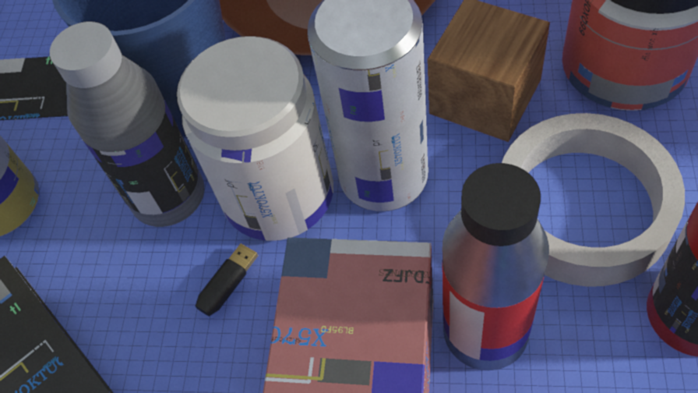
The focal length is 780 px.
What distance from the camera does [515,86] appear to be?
43.0 cm

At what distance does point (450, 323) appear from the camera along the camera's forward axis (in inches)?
14.87

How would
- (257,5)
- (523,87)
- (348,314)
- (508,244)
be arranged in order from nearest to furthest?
(508,244), (348,314), (523,87), (257,5)

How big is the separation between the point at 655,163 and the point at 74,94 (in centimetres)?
30.6

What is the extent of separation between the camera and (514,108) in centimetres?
45.1

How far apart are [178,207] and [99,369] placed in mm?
100

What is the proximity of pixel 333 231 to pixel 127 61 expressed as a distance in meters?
0.149

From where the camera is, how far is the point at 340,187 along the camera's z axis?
471mm

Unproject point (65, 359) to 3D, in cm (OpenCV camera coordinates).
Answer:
(-15.0, 8.6, 41.4)

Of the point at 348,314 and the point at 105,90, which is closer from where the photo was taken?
the point at 348,314

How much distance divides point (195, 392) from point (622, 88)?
0.967 ft

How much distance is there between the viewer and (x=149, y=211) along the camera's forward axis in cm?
45.4

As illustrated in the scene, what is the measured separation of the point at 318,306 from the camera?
1.167 feet

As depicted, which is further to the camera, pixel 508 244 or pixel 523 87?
pixel 523 87

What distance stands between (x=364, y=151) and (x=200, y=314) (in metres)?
0.131

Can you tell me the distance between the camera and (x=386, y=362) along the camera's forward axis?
0.339m

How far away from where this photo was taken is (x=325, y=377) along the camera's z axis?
0.338 m

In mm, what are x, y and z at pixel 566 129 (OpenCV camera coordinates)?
(124, -38, 446)

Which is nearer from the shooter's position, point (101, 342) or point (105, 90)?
point (105, 90)

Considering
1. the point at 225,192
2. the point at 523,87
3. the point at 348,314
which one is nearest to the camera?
the point at 348,314

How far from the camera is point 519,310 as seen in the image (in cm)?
34.2

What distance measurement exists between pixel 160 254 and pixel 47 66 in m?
0.182

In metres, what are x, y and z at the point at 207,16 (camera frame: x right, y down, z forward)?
(-0.078, -0.099, 0.431)
